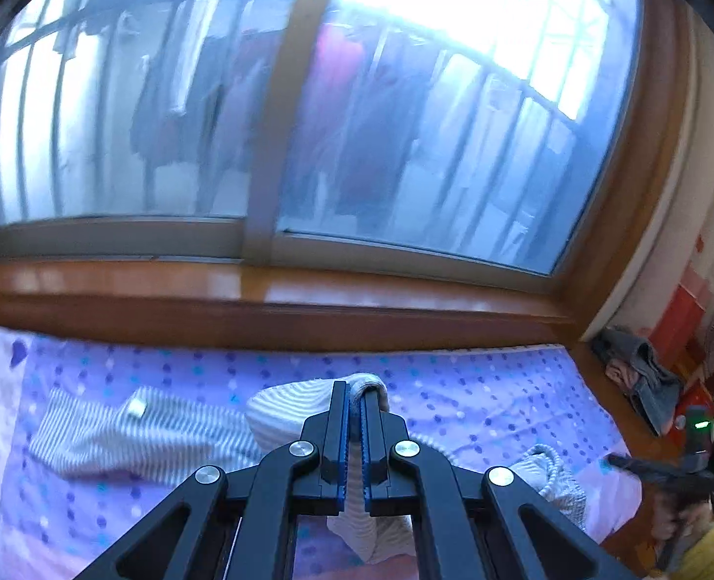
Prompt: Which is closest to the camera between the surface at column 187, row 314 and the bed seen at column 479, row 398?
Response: The surface at column 187, row 314

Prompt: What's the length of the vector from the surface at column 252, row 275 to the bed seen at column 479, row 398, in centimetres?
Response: 41.5 centimetres

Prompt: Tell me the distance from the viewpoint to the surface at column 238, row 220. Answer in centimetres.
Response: 42.5 centimetres

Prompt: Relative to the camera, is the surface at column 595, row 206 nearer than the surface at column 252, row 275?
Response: No

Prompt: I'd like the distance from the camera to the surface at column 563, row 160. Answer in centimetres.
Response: 52.9 centimetres

